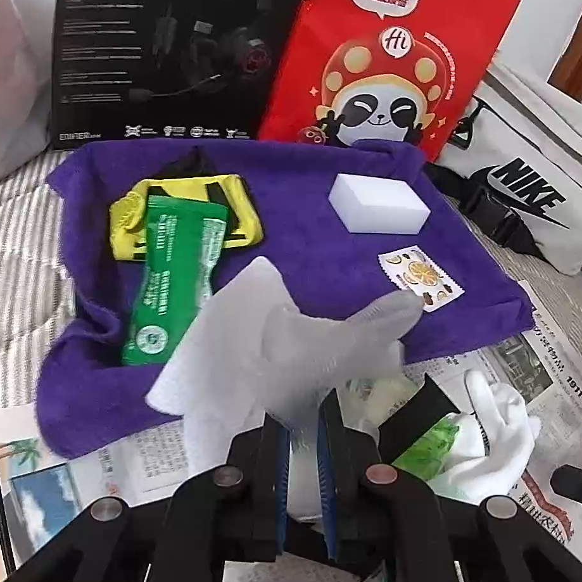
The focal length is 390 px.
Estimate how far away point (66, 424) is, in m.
0.15
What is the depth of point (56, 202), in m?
0.26
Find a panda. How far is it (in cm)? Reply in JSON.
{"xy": [389, 51], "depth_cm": 32.0}
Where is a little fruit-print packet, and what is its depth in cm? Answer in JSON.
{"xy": [420, 279], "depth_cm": 31.8}
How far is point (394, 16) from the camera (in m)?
0.29
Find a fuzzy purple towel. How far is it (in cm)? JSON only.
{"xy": [325, 235], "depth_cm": 32.0}
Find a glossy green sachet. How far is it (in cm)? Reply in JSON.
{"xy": [173, 279], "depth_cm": 22.5}
